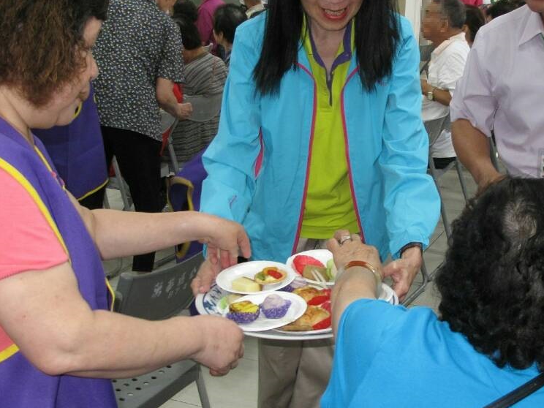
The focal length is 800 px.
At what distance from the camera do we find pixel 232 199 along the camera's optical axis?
1997mm

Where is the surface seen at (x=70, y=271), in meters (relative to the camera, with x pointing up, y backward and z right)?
(-0.09, -1.12, -0.27)

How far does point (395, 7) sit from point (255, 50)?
36 cm

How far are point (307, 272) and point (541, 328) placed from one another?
88 cm

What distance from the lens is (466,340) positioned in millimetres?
1070

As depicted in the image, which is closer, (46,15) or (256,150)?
(46,15)

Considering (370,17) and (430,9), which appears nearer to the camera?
(370,17)

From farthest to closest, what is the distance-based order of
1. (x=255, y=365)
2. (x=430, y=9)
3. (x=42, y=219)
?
(x=430, y=9)
(x=255, y=365)
(x=42, y=219)

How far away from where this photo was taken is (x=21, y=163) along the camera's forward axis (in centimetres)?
113

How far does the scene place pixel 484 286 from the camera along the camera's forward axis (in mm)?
1042

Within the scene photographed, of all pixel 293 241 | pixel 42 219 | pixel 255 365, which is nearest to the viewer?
pixel 42 219

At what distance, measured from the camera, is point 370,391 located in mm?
1048

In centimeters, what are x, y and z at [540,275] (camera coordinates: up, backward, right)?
(-9, -102, 35)

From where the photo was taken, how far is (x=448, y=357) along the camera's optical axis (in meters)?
1.05

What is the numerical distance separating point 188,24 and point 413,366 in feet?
13.7

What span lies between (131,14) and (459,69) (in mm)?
2262

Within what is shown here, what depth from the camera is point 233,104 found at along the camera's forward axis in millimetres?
1980

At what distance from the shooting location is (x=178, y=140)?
496cm

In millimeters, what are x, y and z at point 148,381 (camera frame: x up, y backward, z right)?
(-510, -2366, -351)

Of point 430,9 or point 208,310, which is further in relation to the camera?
point 430,9

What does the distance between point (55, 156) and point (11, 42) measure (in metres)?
2.37

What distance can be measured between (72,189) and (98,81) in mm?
687

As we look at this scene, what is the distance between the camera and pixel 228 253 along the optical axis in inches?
73.4
